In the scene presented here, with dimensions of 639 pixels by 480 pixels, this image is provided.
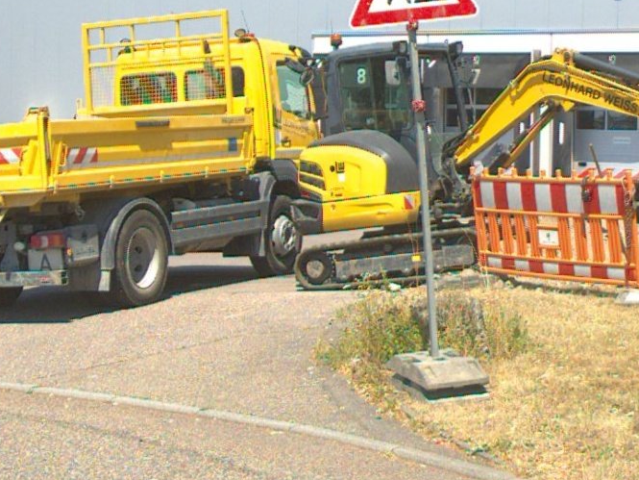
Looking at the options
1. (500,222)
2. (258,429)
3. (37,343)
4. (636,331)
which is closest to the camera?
(258,429)

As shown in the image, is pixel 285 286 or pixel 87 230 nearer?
pixel 87 230

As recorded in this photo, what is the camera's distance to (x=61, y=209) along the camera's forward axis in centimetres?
1523

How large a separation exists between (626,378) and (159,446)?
289 cm

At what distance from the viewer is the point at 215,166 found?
17222 mm

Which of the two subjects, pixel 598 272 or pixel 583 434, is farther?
pixel 598 272

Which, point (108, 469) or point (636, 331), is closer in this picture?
point (108, 469)

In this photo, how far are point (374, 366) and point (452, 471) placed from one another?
2.57 metres

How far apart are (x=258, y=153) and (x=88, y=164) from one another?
11.5 feet

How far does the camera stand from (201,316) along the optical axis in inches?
577

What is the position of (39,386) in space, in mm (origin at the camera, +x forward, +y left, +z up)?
(11461, 2029, -1009)

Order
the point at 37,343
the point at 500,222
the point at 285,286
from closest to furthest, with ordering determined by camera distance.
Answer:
the point at 37,343 < the point at 500,222 < the point at 285,286

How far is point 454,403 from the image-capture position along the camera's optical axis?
359 inches

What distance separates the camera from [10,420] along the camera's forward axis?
389 inches

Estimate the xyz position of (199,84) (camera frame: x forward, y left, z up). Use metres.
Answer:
(18.40, 1.42, 1.76)

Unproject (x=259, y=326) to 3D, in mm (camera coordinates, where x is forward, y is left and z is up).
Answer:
(13513, 511, -710)

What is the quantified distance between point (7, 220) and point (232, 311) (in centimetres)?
247

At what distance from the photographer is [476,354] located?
978cm

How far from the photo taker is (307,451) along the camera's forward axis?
27.5 ft

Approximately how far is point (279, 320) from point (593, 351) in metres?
3.96

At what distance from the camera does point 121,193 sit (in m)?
16.8

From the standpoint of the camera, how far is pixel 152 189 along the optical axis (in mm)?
17284

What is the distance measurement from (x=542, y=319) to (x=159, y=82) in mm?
7431
